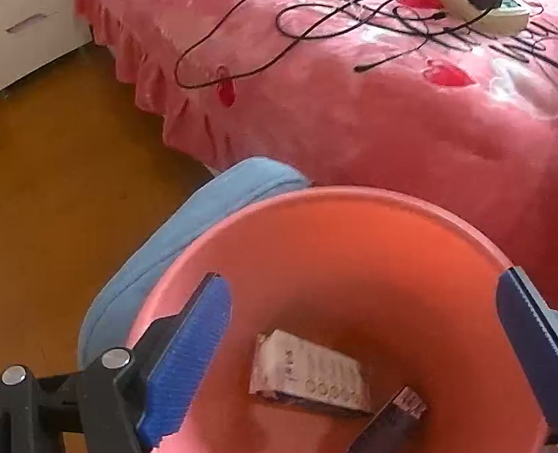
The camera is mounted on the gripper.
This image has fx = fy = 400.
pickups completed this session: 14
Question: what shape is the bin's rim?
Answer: The rim is round.

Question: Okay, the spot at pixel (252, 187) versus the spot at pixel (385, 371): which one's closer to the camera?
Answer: the spot at pixel (252, 187)

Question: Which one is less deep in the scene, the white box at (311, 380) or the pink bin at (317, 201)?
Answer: the pink bin

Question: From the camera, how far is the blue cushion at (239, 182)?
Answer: about 29.8 cm

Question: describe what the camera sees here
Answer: A gripper is held over an open container with a couple of small packages inside, next to a bed with cables lying on it.

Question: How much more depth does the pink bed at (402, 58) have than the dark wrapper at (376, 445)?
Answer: about 6.0 cm

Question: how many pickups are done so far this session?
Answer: 14 pickups have been completed this session.

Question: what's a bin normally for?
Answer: holding trash

